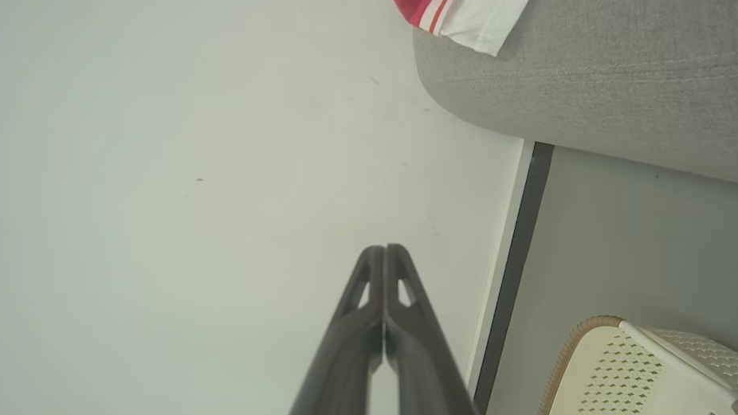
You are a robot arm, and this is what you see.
<question>how far between point (681,54) and point (732,146)
(in millimeters) Digits only.</question>
<answer>53</answer>
<question>What depth would a depth sensor at the camera report for point (29,5)? (in millimeters) Digits only.</question>
<answer>544</answer>
<question>Would you say point (681,54) or point (509,264) is farther from the camera?</question>
<answer>point (509,264)</answer>
<question>In this picture, how far from the camera is point (17,287)? (in millimeters) Digits only.</question>
<answer>614</answer>
<question>What depth does the camera see point (732,146) at? (in millimeters) Digits only.</question>
<answer>173</answer>
<question>distance camera point (98,263)
(in millimeters) Digits only.</question>
<answer>625</answer>
<question>How far from point (98,263) is point (29,5)? (in millimeters) Digits only.</question>
<answer>357</answer>
